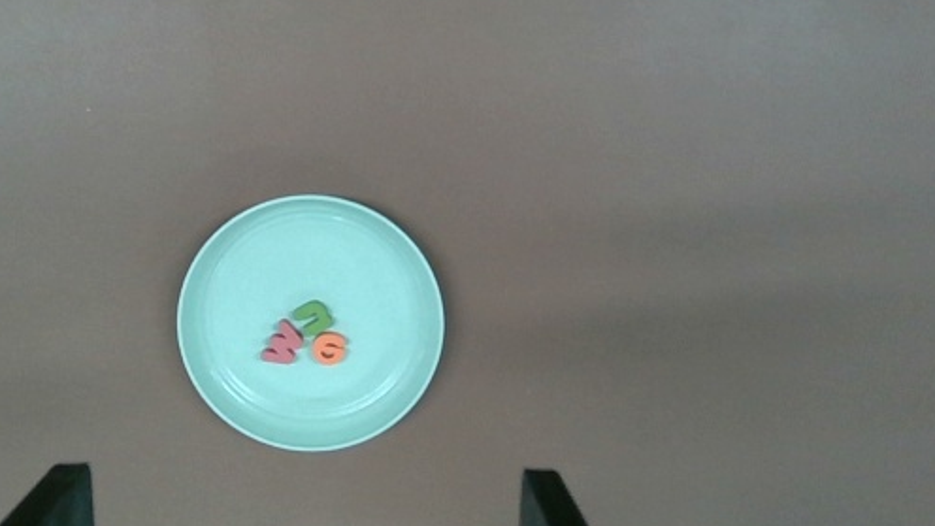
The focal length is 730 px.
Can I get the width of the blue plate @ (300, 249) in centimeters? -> About 19.7 cm.
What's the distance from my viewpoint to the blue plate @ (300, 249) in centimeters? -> Approximately 55.1 cm.
